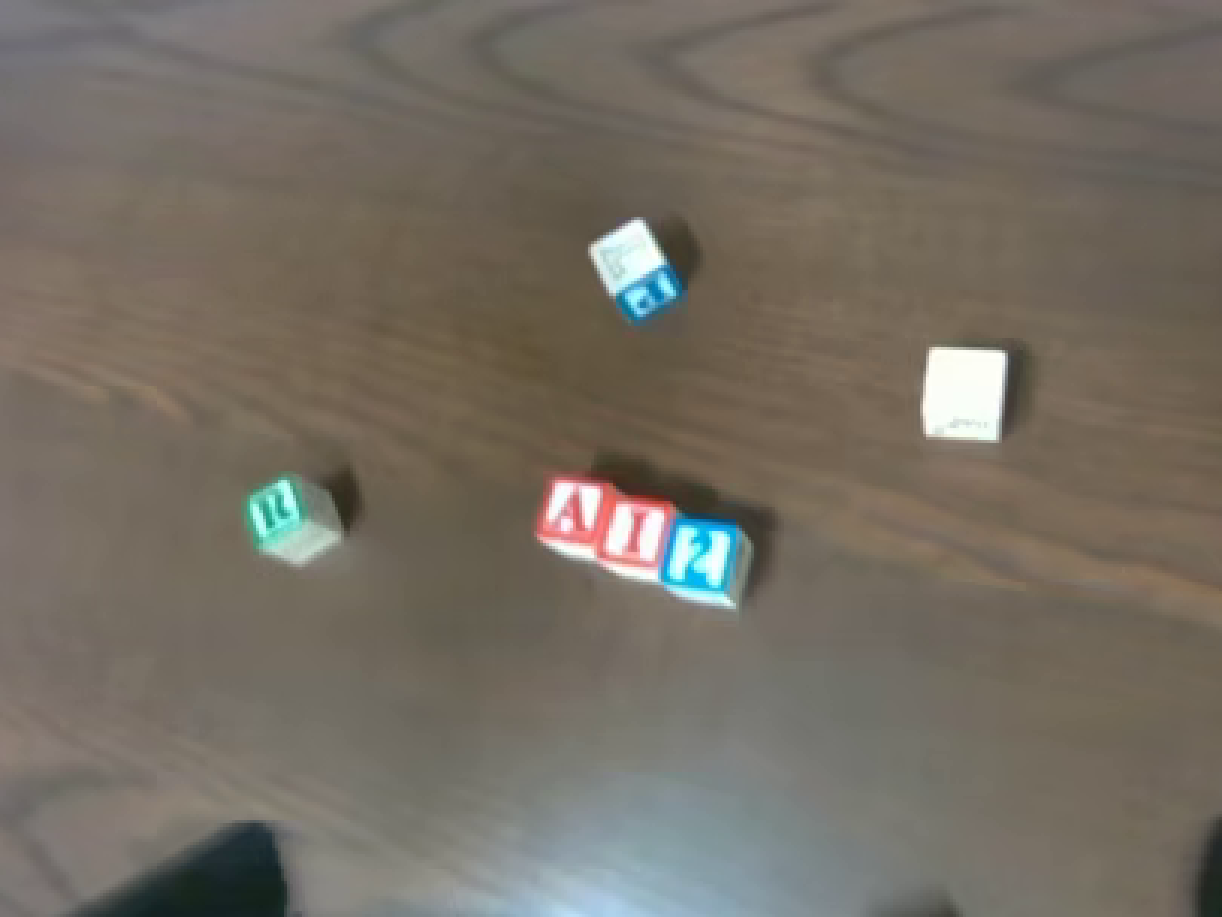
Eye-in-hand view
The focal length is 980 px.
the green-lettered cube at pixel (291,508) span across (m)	0.04
